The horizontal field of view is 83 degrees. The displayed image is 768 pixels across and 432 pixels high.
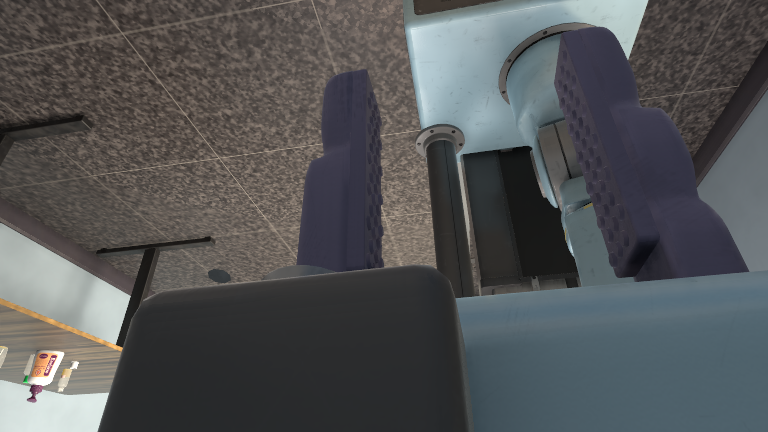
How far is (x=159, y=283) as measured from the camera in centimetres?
289.7

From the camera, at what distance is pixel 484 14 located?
58.7 cm

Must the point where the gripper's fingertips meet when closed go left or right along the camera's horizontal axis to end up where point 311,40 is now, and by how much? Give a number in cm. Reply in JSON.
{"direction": "left", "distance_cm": 22.5}

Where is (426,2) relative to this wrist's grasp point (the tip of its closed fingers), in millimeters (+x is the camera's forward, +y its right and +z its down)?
(500, 61, -267)

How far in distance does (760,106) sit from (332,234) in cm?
193.8

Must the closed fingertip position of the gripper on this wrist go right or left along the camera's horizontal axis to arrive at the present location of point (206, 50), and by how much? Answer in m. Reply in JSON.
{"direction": "left", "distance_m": 0.563}

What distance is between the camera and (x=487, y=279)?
692mm

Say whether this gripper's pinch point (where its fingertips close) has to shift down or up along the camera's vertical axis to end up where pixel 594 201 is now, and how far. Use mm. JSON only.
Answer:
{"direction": "down", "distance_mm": 30}

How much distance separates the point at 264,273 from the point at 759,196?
247.0 centimetres

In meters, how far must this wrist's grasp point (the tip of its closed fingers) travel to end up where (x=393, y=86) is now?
1.479

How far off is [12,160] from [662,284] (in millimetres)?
2389

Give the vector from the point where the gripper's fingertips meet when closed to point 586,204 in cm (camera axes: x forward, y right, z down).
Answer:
(35.8, 22.0, 2.0)

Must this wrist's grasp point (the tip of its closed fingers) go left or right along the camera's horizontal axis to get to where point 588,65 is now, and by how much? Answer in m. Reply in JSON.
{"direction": "right", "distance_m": 0.045}

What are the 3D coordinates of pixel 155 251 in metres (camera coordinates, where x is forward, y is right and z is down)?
(2.393, -1.248, 0.194)

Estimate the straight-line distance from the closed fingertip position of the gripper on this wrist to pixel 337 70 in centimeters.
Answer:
143.8

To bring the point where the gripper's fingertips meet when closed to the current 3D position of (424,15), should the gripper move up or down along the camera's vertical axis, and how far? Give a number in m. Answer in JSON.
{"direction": "up", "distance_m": 0.243}

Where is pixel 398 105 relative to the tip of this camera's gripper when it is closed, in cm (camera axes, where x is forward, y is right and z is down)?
(149.3, 5.5, -37.3)

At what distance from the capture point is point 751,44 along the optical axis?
1.413m

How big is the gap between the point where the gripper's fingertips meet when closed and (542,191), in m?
0.509

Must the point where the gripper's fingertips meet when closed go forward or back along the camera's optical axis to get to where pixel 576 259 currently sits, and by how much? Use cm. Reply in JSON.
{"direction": "forward", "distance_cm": 31.4}
